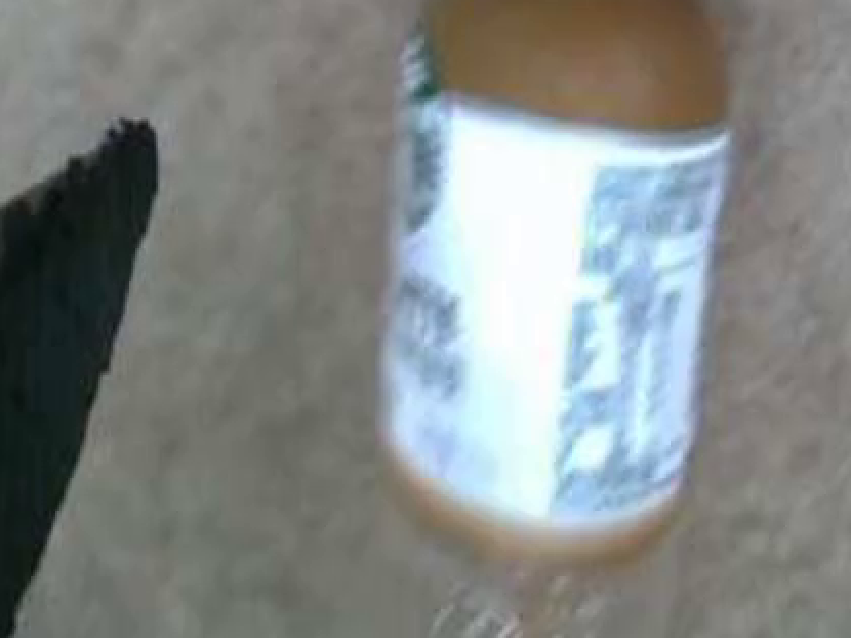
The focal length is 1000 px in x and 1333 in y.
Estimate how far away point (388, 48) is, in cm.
19.6
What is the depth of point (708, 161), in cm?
14.6
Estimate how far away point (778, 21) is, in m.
0.177
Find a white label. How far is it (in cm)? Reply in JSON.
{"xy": [552, 251], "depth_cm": 14.0}
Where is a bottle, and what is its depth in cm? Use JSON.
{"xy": [558, 189], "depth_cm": 13.8}
